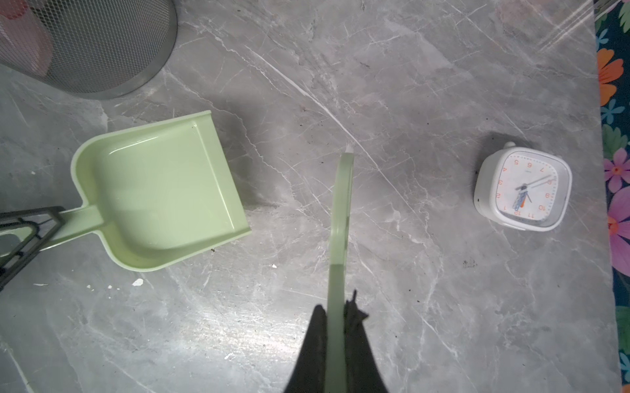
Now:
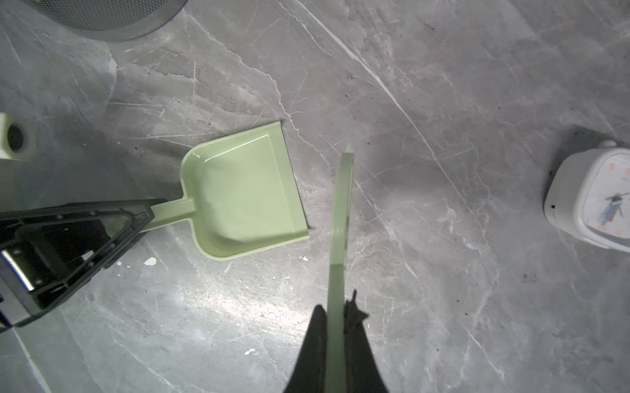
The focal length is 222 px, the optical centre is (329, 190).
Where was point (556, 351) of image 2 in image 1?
[501, 327]
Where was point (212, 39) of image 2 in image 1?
[187, 90]
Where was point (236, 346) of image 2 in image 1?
[216, 352]
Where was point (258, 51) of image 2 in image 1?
[226, 96]
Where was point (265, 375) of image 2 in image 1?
[244, 377]
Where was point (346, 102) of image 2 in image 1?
[301, 130]
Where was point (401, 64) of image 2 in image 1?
[344, 96]
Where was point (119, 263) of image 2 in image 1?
[110, 287]
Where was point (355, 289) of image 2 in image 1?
[320, 288]
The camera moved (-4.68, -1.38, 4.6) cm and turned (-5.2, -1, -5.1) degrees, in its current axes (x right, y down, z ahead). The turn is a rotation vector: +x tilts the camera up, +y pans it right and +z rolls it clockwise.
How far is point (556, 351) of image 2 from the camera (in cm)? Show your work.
In image 1: (501, 327)
Lens distortion: small, but non-square pixels can throw off triangulation
Depth by eye ≈ 24.9 cm
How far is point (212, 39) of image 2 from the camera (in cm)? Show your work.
In image 1: (187, 90)
Lens distortion: small, but non-square pixels can throw off triangulation
Depth by eye ≈ 27.0 cm
